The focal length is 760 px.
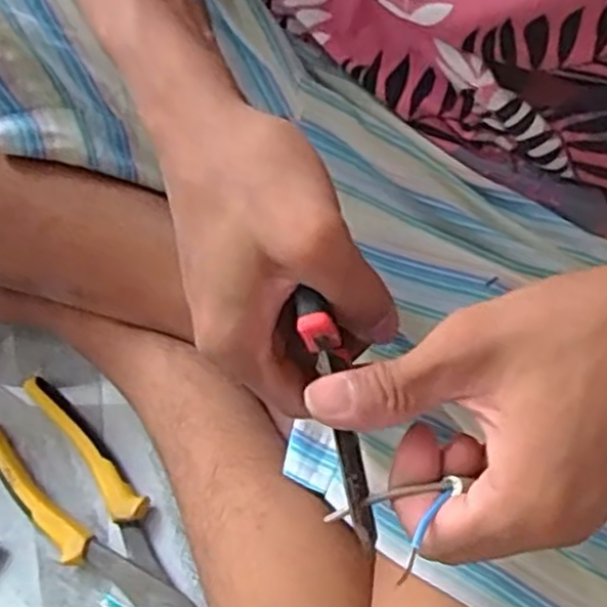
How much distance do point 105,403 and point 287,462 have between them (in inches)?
6.35

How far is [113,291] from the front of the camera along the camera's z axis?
435 millimetres

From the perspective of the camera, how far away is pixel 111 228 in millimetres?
428

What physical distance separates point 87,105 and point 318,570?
0.27 metres

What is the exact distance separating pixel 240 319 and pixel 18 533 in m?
0.28

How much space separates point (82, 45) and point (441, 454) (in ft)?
0.96

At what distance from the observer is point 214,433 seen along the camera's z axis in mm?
401

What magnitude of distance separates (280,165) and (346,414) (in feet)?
0.28

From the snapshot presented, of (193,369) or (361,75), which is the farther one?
(193,369)

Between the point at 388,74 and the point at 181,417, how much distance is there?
203 mm

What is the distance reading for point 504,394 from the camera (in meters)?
0.23

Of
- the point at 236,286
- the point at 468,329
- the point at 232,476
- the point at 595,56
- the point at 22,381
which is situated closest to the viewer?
the point at 468,329

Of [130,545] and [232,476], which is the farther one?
[130,545]

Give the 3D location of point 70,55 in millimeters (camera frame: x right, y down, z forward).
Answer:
(-118, -124, 424)

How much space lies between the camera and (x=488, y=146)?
0.36m

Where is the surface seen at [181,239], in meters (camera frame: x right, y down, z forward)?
(-0.043, -0.022, 0.287)

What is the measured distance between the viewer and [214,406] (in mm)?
410

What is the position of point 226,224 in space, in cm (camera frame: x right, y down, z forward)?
(-2.5, -2.5, 26.7)

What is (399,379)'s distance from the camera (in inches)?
9.59

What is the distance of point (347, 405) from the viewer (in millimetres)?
242

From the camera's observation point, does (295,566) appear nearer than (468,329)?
No

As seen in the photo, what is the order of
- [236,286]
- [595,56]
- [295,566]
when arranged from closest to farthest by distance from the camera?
[236,286], [595,56], [295,566]

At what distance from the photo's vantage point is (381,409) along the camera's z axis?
0.24 metres
